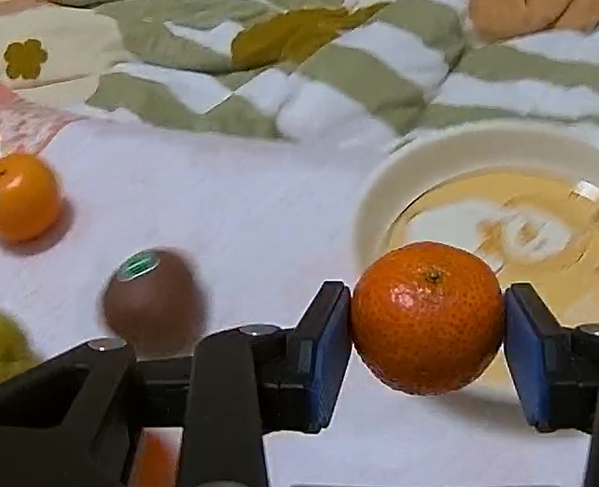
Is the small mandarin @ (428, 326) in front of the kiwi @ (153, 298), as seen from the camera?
yes
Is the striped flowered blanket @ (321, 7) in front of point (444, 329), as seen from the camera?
no
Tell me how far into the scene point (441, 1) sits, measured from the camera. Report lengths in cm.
85.9 centimeters.
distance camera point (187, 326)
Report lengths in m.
0.365 meters from the camera.
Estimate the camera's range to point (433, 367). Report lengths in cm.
Roughly 13.3 centimeters.
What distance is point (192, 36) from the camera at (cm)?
91.2 centimeters, roughly.
